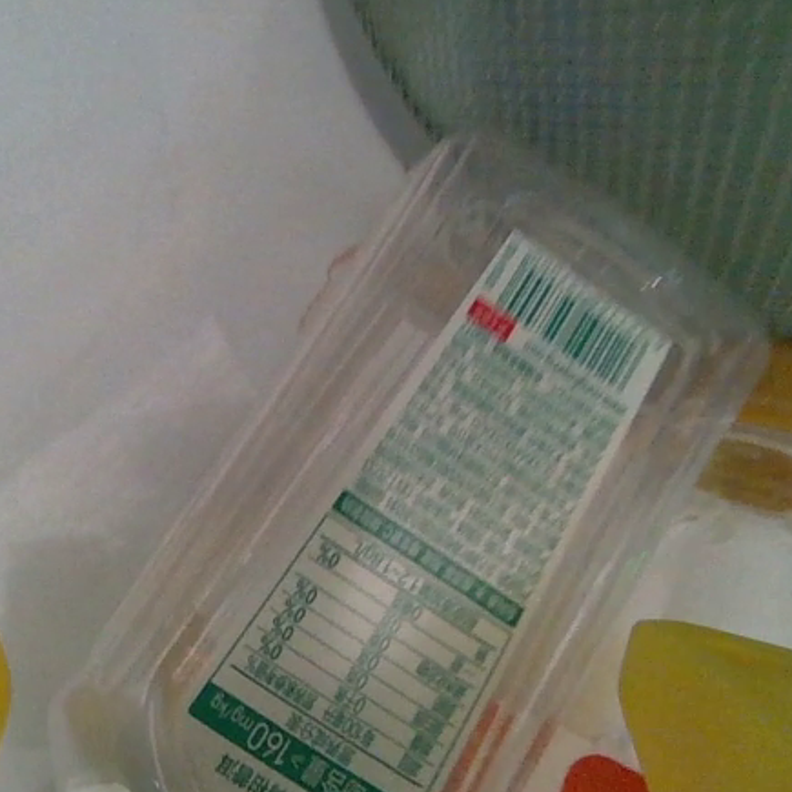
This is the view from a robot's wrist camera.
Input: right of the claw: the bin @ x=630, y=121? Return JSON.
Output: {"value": true}
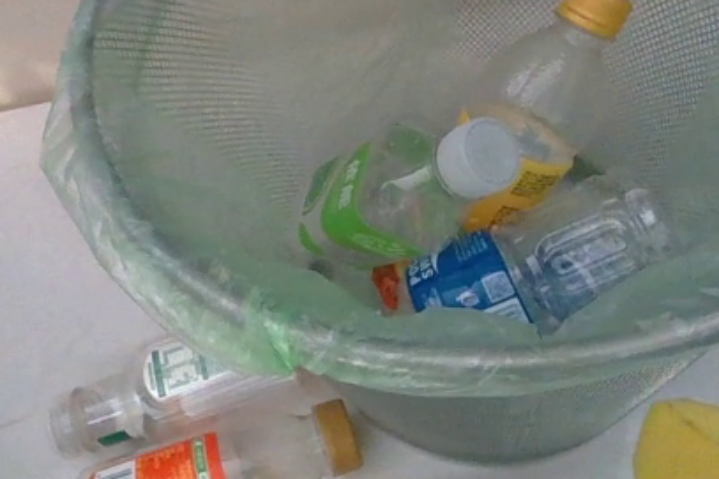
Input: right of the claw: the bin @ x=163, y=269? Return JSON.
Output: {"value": false}
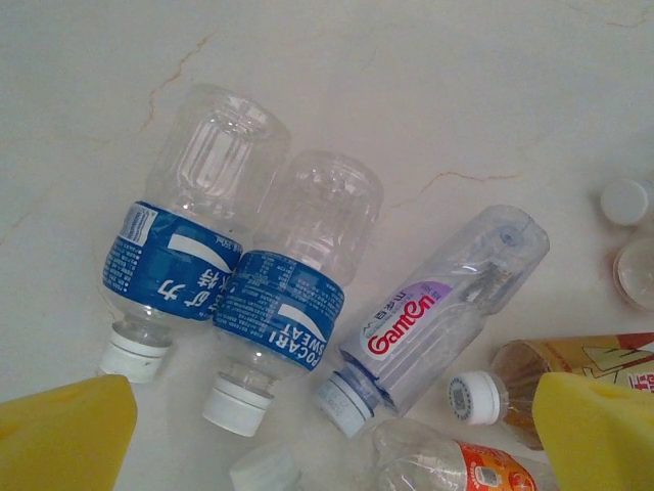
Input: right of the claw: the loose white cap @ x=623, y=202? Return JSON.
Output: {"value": true}
